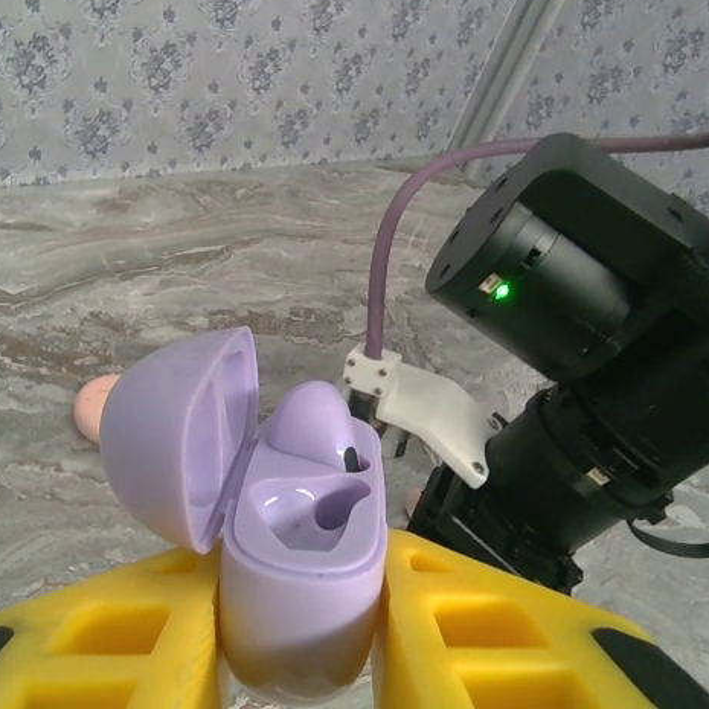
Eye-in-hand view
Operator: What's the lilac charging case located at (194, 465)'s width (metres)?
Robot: 0.046m.
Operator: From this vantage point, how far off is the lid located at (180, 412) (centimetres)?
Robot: 7.0cm.
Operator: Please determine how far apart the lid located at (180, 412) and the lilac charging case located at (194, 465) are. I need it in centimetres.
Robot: 0.7cm.
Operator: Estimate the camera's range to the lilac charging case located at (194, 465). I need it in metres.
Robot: 0.071m.
